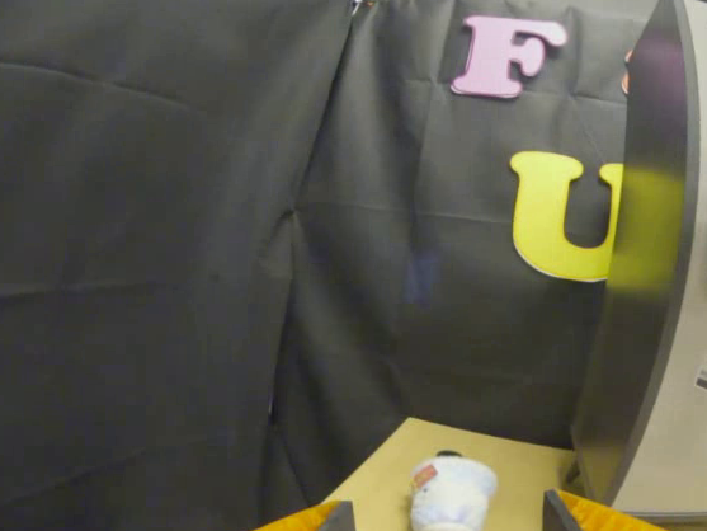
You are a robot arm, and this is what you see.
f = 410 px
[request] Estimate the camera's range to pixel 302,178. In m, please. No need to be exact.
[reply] 1.05 m
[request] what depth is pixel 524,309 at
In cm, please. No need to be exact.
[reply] 82 cm
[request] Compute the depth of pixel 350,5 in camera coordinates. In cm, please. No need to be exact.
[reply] 101 cm
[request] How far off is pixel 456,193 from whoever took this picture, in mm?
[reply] 882 mm
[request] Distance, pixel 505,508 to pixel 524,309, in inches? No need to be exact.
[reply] 19 in
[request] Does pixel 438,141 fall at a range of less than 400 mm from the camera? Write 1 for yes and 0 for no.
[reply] 0
